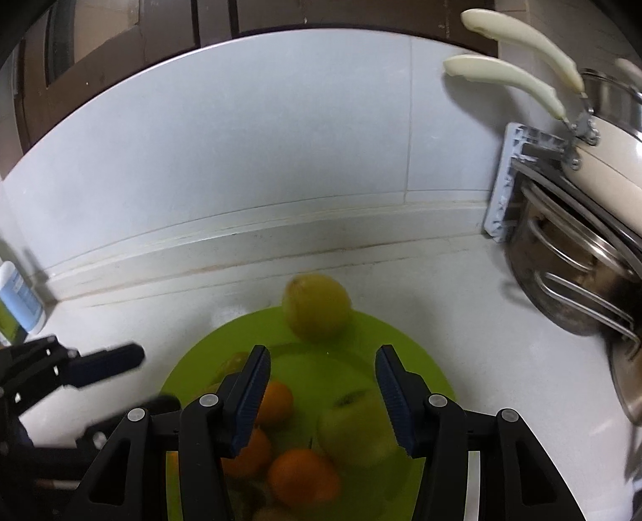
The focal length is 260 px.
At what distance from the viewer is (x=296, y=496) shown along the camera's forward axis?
0.09 m

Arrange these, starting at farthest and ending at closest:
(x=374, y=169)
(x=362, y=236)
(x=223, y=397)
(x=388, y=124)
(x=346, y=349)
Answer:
1. (x=362, y=236)
2. (x=374, y=169)
3. (x=388, y=124)
4. (x=346, y=349)
5. (x=223, y=397)

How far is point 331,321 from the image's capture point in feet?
0.59

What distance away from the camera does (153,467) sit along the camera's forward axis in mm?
45

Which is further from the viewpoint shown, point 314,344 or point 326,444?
point 314,344

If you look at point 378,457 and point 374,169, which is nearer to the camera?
point 378,457

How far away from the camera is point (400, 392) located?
0.261ft

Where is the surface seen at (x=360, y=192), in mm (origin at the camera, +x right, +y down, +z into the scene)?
(43, -77, 282)

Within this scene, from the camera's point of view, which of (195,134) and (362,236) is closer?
(195,134)

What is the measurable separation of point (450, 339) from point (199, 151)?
0.976 feet

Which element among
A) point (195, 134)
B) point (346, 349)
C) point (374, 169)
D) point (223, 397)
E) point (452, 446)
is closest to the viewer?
point (452, 446)

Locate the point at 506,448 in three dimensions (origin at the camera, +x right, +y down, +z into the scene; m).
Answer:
(0.054, 0.053, 0.045)

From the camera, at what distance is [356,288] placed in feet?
0.85

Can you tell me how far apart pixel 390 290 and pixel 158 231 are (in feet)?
0.90

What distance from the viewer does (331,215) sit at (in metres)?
0.28

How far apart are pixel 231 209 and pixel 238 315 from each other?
0.12 metres

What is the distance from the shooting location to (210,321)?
0.24m

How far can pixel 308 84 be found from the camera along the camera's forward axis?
0.662 feet

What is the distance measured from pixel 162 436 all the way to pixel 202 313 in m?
0.20

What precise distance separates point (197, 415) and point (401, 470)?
0.13 metres

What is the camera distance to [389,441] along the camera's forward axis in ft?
0.36

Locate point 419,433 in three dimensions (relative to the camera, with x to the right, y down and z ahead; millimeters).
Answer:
(31, 53, 62)

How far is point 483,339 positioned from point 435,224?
0.16m
